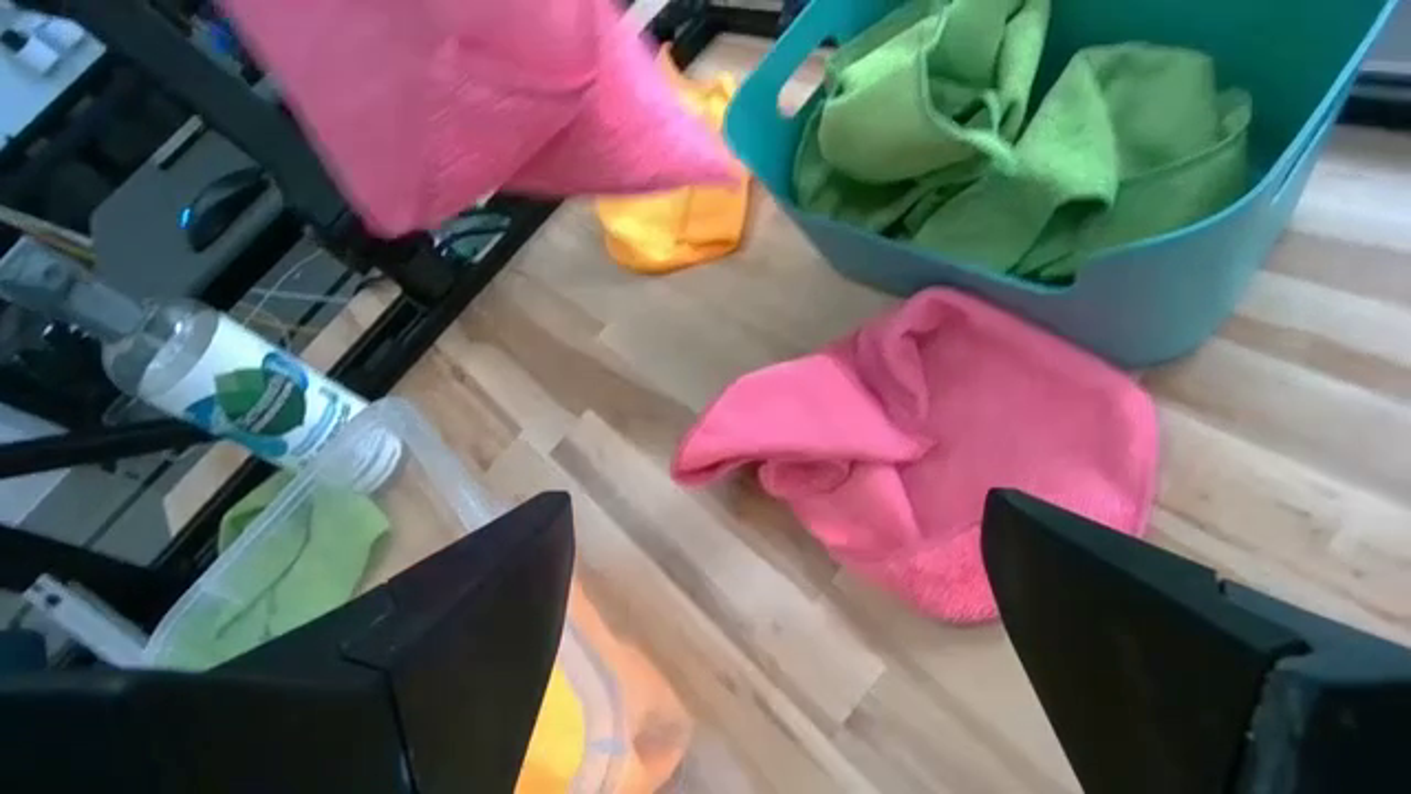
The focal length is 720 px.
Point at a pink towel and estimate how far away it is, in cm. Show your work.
Pixel: (953, 406)
Edge pixels: (866, 576), (1003, 314)
Span in the image = sqrt((1003 - 866)^2 + (576 - 314)^2) = 296 px
True span: about 14.6 cm
Depth = focal length * true span / span in the image = 720 * 14.6 / 296 = 35.5 cm
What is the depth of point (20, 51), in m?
2.322
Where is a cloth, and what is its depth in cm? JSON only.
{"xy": [673, 230], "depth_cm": 55.6}
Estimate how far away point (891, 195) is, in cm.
41.5
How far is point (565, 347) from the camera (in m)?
0.570
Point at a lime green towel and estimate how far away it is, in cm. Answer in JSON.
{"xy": [276, 572], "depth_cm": 37.4}
